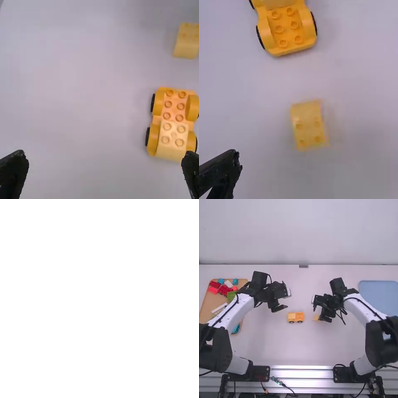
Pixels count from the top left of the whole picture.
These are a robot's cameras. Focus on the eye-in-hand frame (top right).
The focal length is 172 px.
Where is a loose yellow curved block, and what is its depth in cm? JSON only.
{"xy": [308, 125], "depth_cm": 17.0}
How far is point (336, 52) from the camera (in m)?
0.200
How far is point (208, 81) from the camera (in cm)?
19.1
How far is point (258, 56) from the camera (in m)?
0.196
